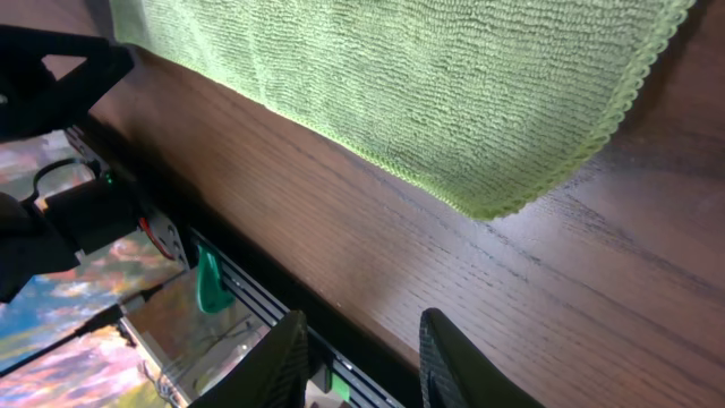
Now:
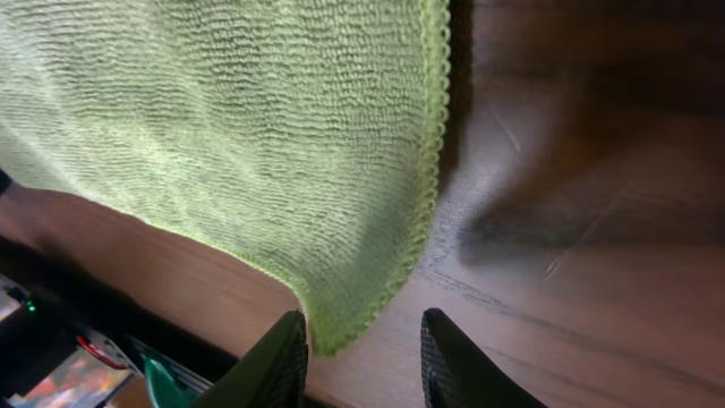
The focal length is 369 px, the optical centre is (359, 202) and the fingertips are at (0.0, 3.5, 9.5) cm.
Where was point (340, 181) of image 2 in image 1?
[517, 84]
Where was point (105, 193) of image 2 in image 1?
[241, 73]
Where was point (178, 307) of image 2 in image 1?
[249, 209]
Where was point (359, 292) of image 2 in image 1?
[512, 183]
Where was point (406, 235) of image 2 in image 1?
[582, 135]
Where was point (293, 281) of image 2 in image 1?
[422, 177]
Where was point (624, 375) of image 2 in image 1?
out of view
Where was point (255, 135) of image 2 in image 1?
[454, 22]
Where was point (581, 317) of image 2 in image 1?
[712, 261]
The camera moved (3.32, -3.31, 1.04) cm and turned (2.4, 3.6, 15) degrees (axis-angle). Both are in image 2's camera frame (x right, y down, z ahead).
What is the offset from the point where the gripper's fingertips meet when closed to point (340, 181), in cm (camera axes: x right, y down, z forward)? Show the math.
Same point in image 1: (517, 84)
Lens distortion: small
With the camera's turn undone = (517, 84) rotated by (-2.4, -3.6, -15) degrees = (456, 71)
Parallax in x = 456 − 340 = 116 px
Pixels from centre = 456 − 359 = 97 px
Depth = (focal length × move right − pixels from centre × move ahead) / parallax = (369 × 3.32 − 97 × 1.04) / 116 = (1225.08 − 100.88) / 116 = 1124.2 / 116 = 9.7 cm
Right of the camera = (x − centre x) × depth / focal length = (340 − 359) × 9.7 / 369 = -0.5 cm
Down from the camera = (y − centre y) × depth / focal length = (181 − 202) × 9.7 / 369 = -0.6 cm
Offset = (right, down, depth) − fingertips = (-0.5, -0.6, 9.7) − (0.0, 3.5, 9.5) = (-0.5, -4.1, 0.2) cm
Between the fingers? no
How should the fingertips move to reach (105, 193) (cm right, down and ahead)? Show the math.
Same point in image 1: (241, 73)
Lens distortion: small
With the camera's turn undone = (241, 73) rotated by (-2.4, -3.6, -15) degrees = (189, 125)
Parallax in x = 189 − 105 = 84 px
Pixels from centre = 189 − 359 = -170 px
Depth = (focal length × move right − pixels from centre × move ahead) / parallax = (369 × 3.32 − (-170) × 1.04) / 84 = (1225.08 − (-176.8)) / 84 = 1401.88 / 84 = 16.7 cm
Right of the camera = (x − centre x) × depth / focal length = (105 − 359) × 16.7 / 369 = -11.5 cm
Down from the camera = (y − centre y) × depth / focal length = (193 − 202) × 16.7 / 369 = -0.4 cm
Offset = (right, down, depth) − fingertips = (-11.5, -0.4, 16.7) − (0.0, 3.5, 9.5) = (-11.5, -3.9, 7.2) cm
Between the fingers? no
